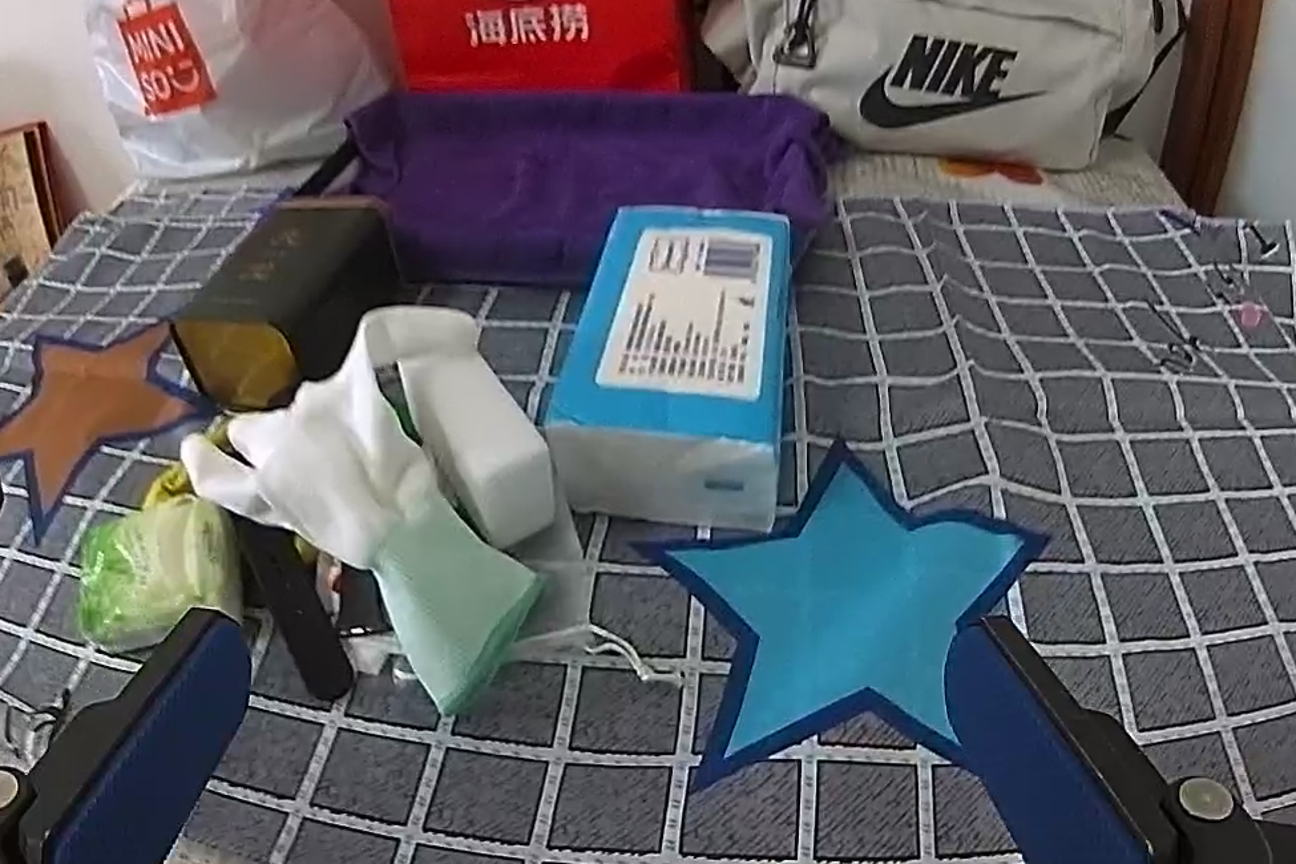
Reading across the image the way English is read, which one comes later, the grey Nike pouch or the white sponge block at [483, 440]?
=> the grey Nike pouch
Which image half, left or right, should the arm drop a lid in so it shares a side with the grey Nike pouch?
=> right
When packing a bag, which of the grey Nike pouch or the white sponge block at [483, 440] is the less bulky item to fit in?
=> the white sponge block
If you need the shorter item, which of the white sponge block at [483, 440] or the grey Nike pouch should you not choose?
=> the grey Nike pouch
